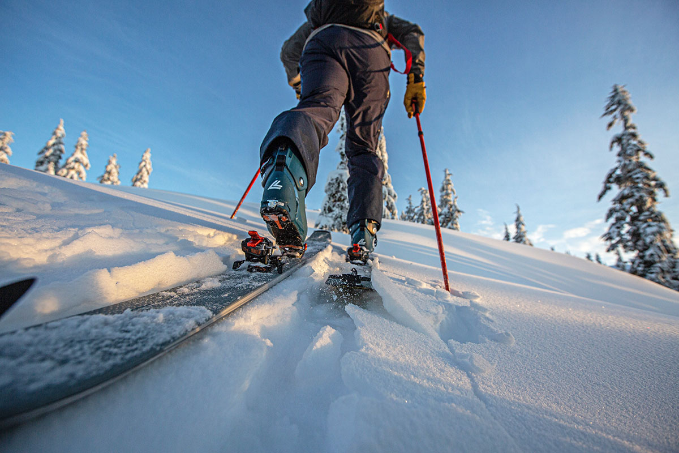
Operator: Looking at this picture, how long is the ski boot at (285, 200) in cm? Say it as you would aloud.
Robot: Thirty-five centimetres
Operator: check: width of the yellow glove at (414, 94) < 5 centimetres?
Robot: No
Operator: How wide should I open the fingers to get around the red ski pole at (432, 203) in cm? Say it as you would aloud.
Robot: Two centimetres
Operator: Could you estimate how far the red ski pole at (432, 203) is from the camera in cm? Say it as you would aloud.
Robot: One hundred twenty-nine centimetres
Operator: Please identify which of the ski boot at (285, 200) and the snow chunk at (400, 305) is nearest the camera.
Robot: The snow chunk
